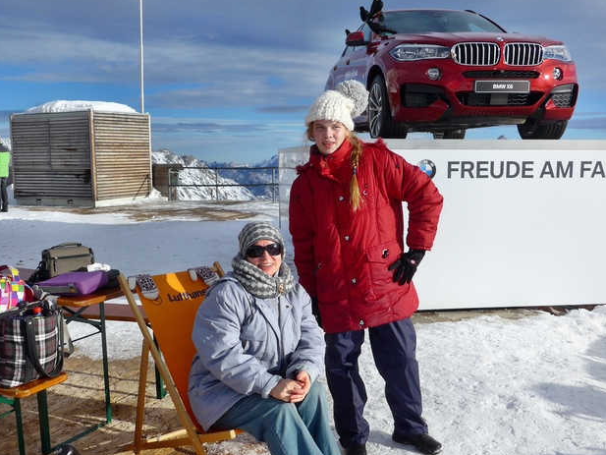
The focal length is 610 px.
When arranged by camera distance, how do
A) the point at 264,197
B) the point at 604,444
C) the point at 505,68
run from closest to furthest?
the point at 604,444
the point at 505,68
the point at 264,197

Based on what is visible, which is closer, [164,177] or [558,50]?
[558,50]

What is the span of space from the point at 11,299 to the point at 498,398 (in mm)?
2909

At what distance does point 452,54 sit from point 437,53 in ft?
0.45

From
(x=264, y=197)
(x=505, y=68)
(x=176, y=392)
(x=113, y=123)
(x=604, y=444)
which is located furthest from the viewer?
(x=264, y=197)

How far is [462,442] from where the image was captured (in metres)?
3.26

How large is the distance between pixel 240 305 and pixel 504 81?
4.23 meters

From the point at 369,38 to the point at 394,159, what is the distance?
14.6 feet

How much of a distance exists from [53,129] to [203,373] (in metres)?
16.2

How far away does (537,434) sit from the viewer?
3.34m

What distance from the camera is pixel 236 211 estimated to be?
1556 cm

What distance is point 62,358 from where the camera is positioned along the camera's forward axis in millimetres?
2993

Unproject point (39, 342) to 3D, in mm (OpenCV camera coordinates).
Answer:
(-1239, 541, 2803)

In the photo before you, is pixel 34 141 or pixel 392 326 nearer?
pixel 392 326

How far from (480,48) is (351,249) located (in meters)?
3.67

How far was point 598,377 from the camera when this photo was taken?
4236 mm

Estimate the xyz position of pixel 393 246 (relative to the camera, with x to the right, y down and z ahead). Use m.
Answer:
(0.45, 0.10, 3.06)

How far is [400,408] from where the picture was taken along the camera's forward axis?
316cm

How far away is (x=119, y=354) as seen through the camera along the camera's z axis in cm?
475

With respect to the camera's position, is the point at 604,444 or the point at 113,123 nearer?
the point at 604,444

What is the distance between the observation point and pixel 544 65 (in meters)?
5.97

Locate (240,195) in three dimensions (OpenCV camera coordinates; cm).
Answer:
(-252, -129, 2422)

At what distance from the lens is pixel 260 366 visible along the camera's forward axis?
260 centimetres
